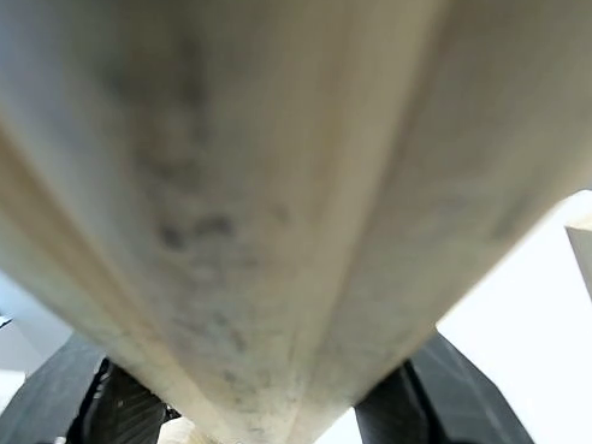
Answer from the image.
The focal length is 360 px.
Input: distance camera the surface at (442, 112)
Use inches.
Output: 1.4 in
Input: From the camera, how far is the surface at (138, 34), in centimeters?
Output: 2.9 cm
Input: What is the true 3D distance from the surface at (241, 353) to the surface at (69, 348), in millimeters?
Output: 35 mm
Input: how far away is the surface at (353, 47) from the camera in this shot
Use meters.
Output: 0.031 m
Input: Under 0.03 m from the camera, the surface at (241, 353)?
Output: no
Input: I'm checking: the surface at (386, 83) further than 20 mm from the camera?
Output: yes
